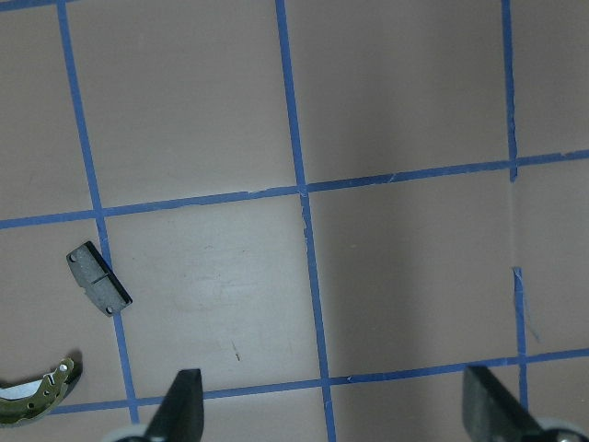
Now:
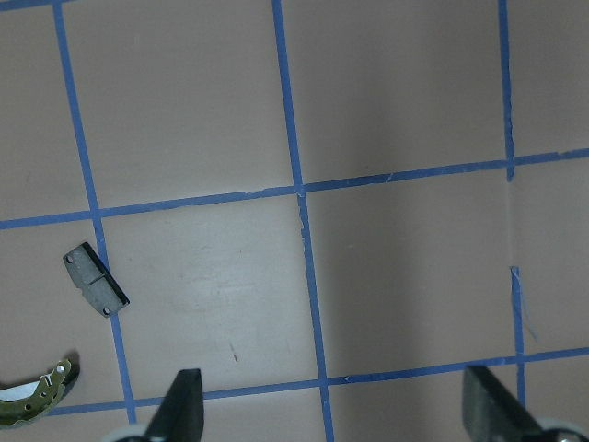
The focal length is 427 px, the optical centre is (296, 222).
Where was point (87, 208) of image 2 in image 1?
[91, 207]
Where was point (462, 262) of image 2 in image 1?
[464, 263]
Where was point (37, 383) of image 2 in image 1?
[40, 382]
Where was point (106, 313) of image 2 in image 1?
[109, 312]
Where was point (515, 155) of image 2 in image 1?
[518, 155]
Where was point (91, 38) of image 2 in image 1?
[95, 37]
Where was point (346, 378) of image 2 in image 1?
[348, 377]
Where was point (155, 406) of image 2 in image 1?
[157, 405]
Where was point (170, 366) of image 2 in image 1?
[172, 366]
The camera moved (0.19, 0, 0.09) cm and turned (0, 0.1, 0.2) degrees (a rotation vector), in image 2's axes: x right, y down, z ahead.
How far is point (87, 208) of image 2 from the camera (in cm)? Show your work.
Same point in image 1: (91, 207)
Lens distortion: small
Without the rotation = (91, 207) rotated by (0, -0.1, -0.2) degrees = (90, 208)
Parallax in x = 90 - 87 = 3 px, too small to triangulate
Estimated depth ~ 49.7 cm
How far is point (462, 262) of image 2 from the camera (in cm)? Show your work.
Same point in image 1: (464, 263)
Lens distortion: small
Without the rotation = (464, 263) rotated by (0, -0.1, -0.2) degrees = (463, 262)
Parallax in x = 463 - 462 = 1 px, too small to triangulate
Estimated depth ~ 50.4 cm
